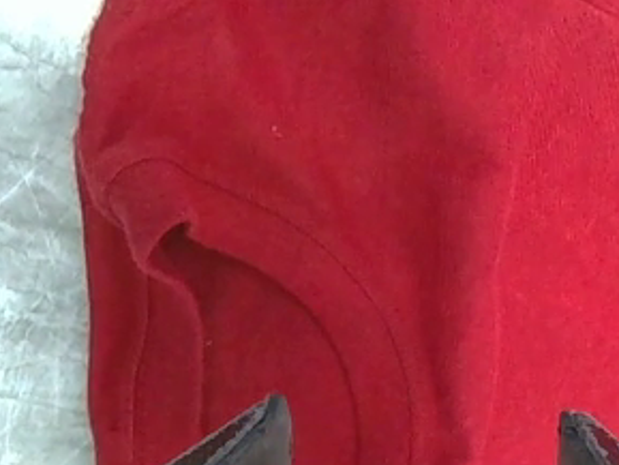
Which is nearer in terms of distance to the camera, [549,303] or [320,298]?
[320,298]

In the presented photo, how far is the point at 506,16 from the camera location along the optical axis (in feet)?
0.829

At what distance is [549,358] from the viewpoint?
303mm

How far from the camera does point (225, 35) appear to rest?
0.801 feet

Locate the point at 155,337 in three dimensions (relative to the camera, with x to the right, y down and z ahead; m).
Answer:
(-0.043, 0.030, 0.246)

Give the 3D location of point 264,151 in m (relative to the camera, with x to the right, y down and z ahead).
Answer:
(-0.012, -0.023, 0.255)

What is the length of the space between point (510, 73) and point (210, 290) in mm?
111

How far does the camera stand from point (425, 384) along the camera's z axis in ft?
0.904

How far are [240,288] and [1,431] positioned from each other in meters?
0.079

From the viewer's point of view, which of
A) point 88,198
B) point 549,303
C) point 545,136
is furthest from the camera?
point 549,303

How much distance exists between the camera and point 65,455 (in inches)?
10.26

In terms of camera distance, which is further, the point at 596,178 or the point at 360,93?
the point at 596,178

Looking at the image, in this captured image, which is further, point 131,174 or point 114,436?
point 114,436

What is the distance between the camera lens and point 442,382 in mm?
272

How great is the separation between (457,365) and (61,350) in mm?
120

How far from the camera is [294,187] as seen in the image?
260 mm

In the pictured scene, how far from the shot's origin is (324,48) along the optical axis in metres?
0.252

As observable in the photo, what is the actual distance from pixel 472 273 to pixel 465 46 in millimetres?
68

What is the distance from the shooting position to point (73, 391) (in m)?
0.258

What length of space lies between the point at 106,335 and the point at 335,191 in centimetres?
7.9

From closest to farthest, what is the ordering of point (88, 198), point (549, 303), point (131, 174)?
point (131, 174) < point (88, 198) < point (549, 303)

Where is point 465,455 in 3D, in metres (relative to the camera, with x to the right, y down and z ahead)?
(0.051, 0.074, 0.269)
